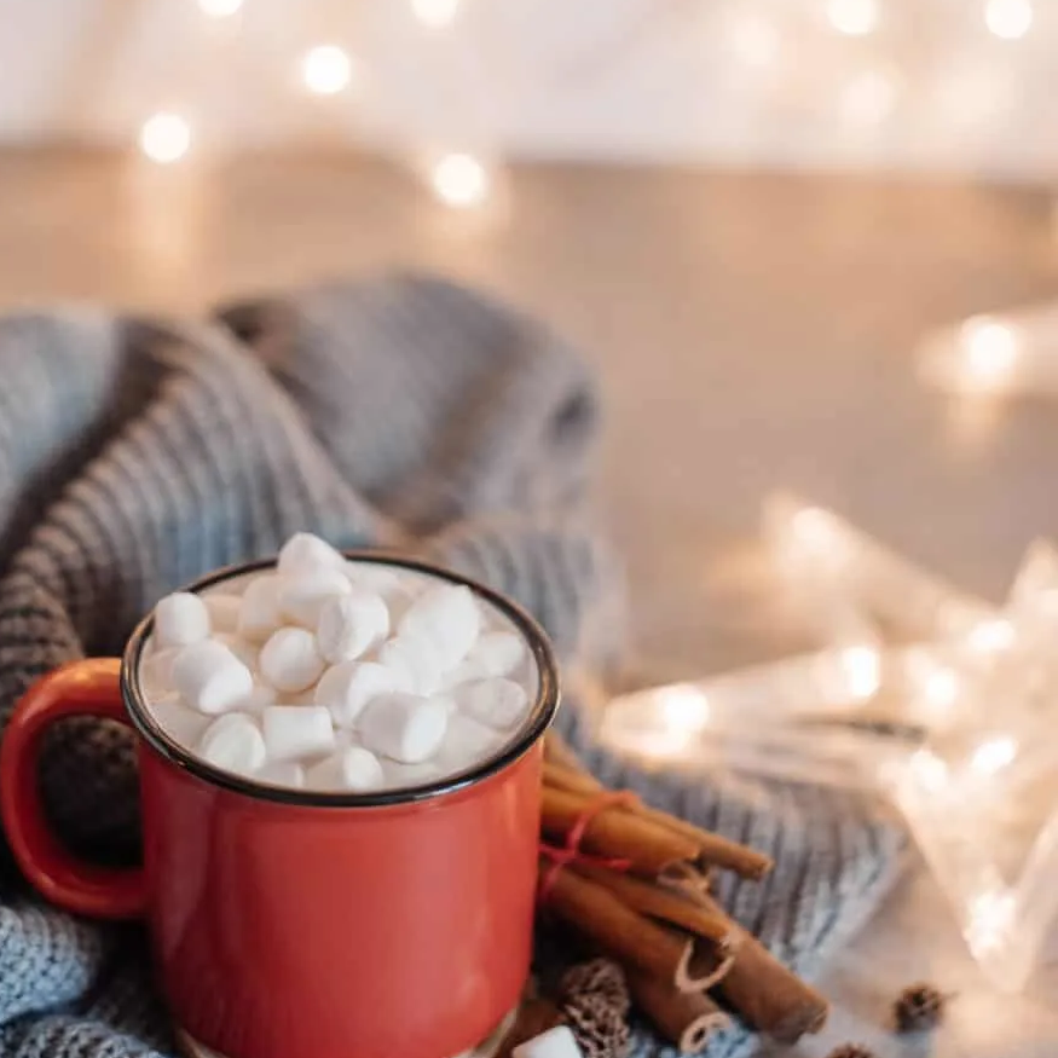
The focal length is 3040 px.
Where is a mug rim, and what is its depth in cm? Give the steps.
Position in the image: (380, 793)
Edge pixels: (128, 709), (558, 686)
Apparent span = √((558 − 128)² + (709 − 686)²) = 431 px
True span ≈ 8.8 cm
Distance from the camera = focal length × true span / apparent span = 3040 × 8.8 / 431 = 62.1 cm
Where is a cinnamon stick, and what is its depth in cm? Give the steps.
Position in the image: (617, 832)
Edge pixels: (543, 807), (693, 859)
Apparent span = √((693 − 543)² + (859 − 807)²) = 159 px
True span ≈ 3.5 cm
Distance from the camera = focal length × true span / apparent span = 3040 × 3.5 / 159 = 66.9 cm
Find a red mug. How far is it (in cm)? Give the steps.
Position in the image: (306, 884)
Edge pixels: (0, 796), (529, 950)
Apparent span = √((529 − 0)² + (950 − 796)²) = 551 px
True span ≈ 11.3 cm
Distance from the camera = focal length × true span / apparent span = 3040 × 11.3 / 551 = 62.3 cm
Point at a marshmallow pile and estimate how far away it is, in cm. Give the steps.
Position in the image: (337, 675)
Edge pixels: (140, 664), (533, 682)
Apparent span = √((533 − 140)² + (682 − 664)²) = 393 px
True span ≈ 8.1 cm
Distance from the camera = focal length × true span / apparent span = 3040 × 8.1 / 393 = 62.7 cm
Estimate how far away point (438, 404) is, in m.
0.896
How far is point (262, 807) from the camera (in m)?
0.604
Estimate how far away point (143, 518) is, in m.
0.748
